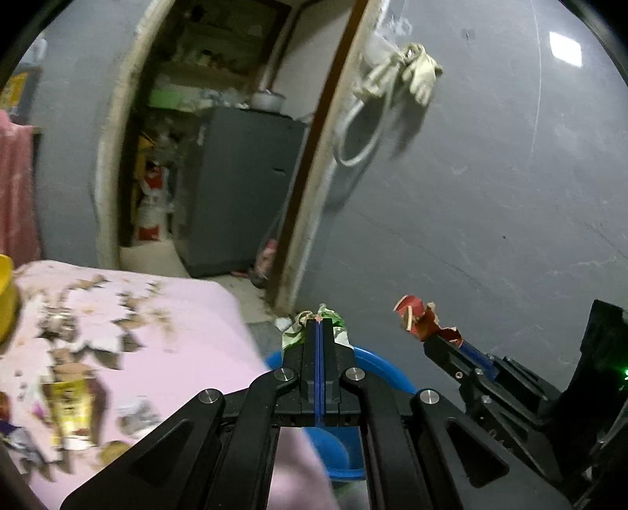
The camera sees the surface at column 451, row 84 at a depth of 51 cm.
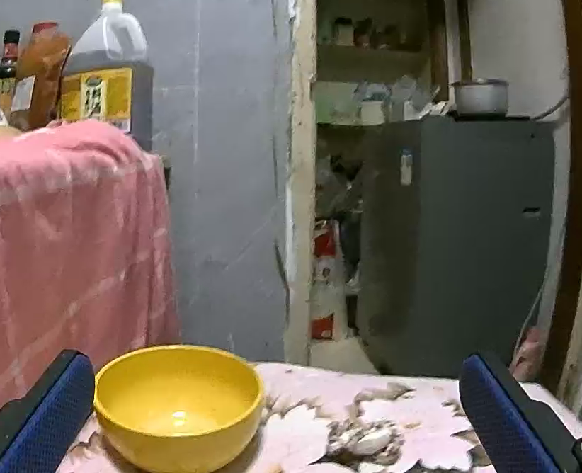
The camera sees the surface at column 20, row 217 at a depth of 23 cm.
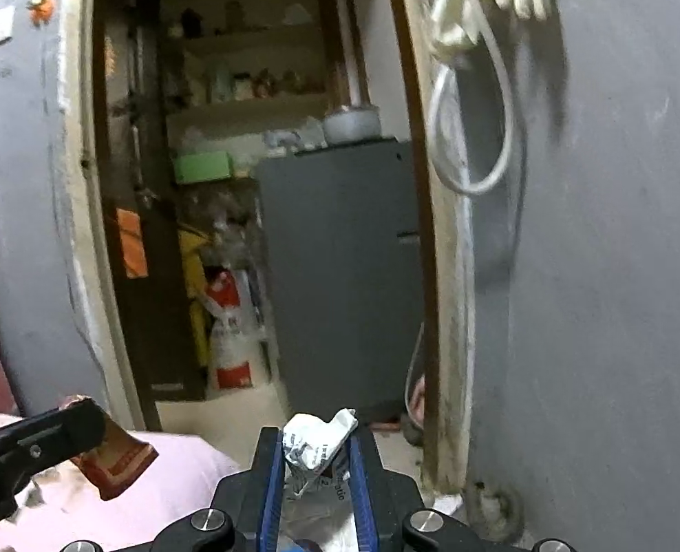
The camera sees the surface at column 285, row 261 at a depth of 112 cm.
